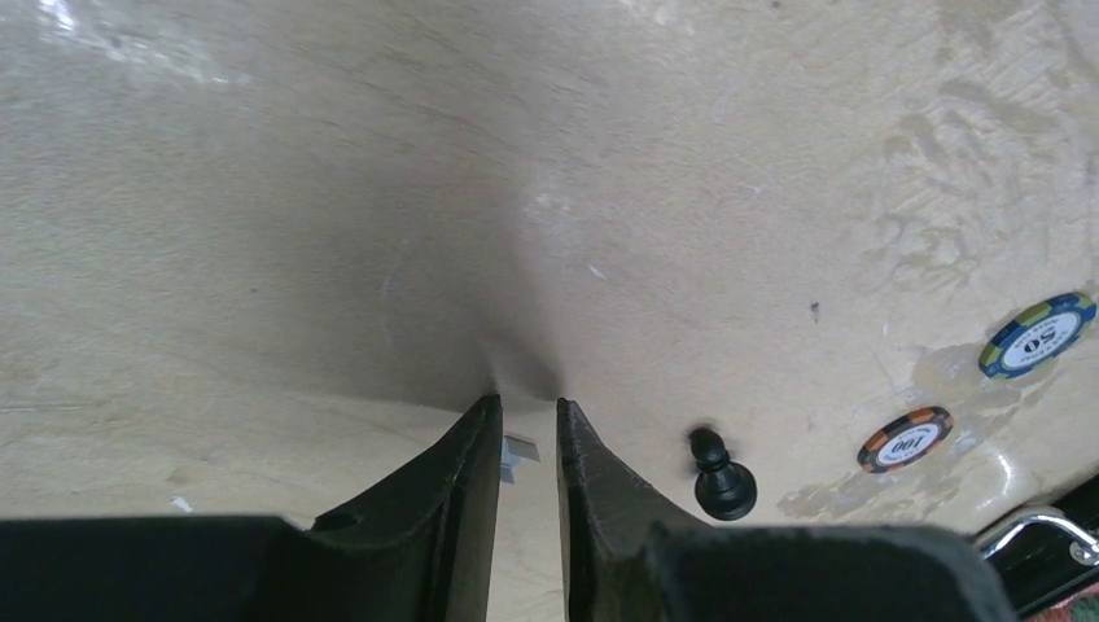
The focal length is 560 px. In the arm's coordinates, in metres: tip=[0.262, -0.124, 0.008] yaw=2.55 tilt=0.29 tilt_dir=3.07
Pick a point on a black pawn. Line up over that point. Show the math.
Black pawn: pixel (722, 485)
Where the gripper would land: (525, 399)
Gap right in the image ≈ 0.065 m
Gap up in the image ≈ -0.050 m
Image right, in the arm's axes = (cos(yaw), sin(yaw)) = (cos(2.55), sin(2.55)) = (-0.830, 0.558)
Image up, in the arm's axes = (-sin(yaw), cos(yaw)) = (-0.558, -0.830)
Move = gap right × image right + gap up × image up = 0.065 × (-0.830, 0.558) + (-0.050) × (-0.558, -0.830) = (-0.026, 0.078) m
Target = tip + move = (0.262, -0.124) + (-0.026, 0.078) = (0.236, -0.046) m
Distance to move = √((-0.026)² + 0.078²) = 0.082 m
Lined up to begin with (within 0.02 m)? 0.082 ≥ 0.02, so no
